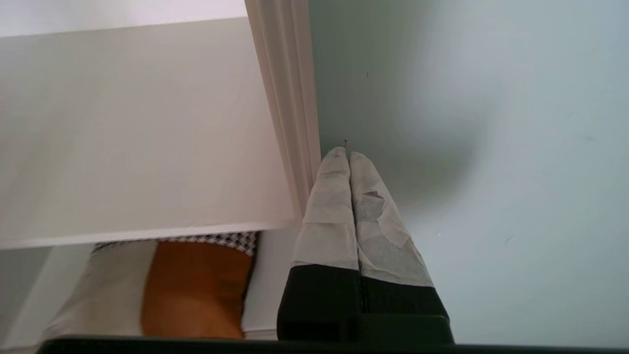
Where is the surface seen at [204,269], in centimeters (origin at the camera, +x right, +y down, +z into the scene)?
(-22.8, 18.5, 64.5)

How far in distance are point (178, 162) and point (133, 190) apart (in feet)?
0.170

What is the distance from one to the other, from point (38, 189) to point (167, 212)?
152 mm

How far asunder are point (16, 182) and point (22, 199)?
30 millimetres

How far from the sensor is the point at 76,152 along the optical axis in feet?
1.167

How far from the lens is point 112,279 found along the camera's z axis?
66.3cm

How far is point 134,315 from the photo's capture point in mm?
633

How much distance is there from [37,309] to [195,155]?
741 mm

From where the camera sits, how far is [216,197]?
1.026 ft

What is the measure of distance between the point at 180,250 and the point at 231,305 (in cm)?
17.5

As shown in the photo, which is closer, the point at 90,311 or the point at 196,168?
the point at 196,168

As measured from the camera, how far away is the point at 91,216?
309 mm

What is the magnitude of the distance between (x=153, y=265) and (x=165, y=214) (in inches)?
17.20

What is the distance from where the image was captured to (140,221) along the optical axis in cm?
30.5

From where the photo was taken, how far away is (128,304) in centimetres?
64.2

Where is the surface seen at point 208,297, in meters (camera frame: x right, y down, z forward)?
(-0.208, 0.230, 0.608)

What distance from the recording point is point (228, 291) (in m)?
0.616

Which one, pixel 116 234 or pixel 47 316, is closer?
pixel 116 234

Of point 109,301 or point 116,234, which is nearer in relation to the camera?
point 116,234

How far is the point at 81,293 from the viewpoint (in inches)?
25.64

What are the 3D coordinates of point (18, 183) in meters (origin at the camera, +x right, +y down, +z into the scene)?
(-0.321, 0.005, 0.339)
